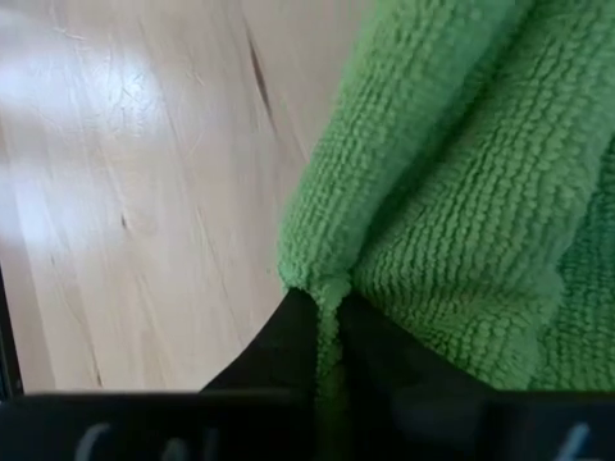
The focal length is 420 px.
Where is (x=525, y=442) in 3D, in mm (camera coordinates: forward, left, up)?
(36, -19, -18)

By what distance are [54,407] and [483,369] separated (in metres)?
0.088

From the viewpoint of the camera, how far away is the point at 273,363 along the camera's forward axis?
0.062m

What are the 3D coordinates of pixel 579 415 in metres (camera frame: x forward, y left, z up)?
(0.035, -0.023, -0.015)

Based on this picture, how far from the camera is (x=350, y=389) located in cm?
8.5

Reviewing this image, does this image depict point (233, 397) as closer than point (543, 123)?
Yes

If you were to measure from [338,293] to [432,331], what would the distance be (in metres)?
0.026

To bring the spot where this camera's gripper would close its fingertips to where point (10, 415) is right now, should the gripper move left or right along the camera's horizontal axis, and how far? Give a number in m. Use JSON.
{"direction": "left", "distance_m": 0.030}

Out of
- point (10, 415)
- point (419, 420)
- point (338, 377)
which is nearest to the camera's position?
point (10, 415)

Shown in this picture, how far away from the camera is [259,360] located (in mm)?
63

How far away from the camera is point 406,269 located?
10.3 centimetres

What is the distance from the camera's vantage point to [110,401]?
0.107ft

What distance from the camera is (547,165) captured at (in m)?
0.093

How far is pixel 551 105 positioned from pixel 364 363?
7.0 cm

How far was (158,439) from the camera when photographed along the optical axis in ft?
0.111

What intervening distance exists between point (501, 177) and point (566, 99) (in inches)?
0.84

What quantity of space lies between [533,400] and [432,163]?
0.074 m

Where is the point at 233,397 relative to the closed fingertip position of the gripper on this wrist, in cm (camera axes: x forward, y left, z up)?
(-7.6, 1.2, 0.5)

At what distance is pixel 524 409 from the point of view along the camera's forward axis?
0.114 feet

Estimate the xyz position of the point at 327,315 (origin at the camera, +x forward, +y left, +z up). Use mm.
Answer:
(90, -4, -18)

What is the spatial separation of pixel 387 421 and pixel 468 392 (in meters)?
0.015

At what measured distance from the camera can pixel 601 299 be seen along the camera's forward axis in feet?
0.367

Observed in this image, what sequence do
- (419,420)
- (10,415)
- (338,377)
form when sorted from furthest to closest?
(338,377)
(419,420)
(10,415)

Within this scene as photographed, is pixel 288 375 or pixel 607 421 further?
pixel 288 375

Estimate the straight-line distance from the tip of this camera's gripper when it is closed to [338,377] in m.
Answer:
0.026
